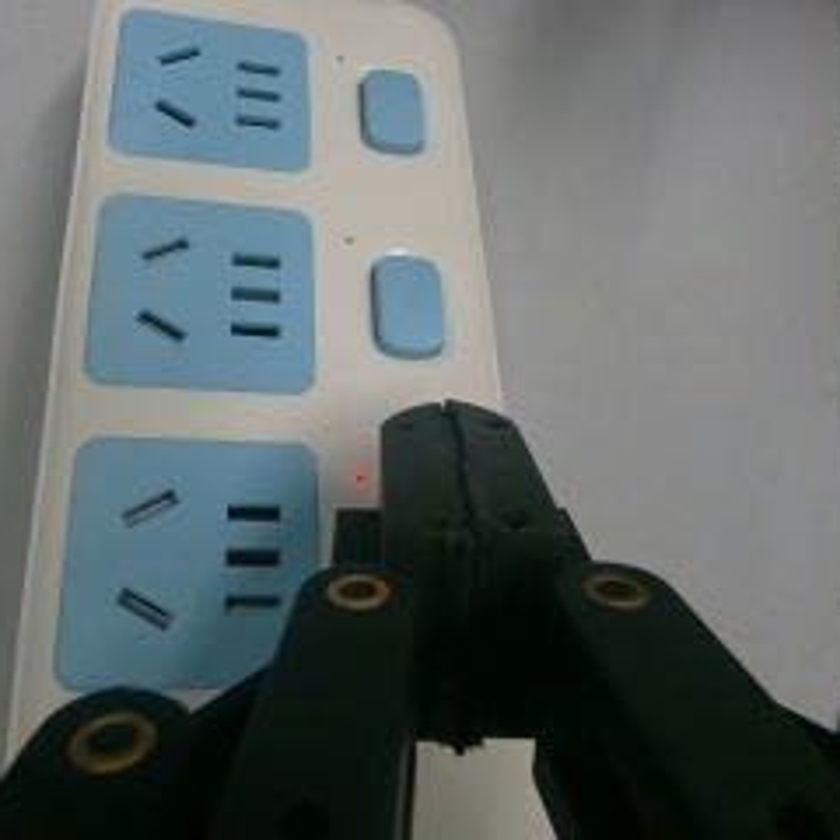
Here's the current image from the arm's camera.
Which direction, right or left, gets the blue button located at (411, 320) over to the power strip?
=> left
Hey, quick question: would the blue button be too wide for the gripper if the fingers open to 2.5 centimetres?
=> no
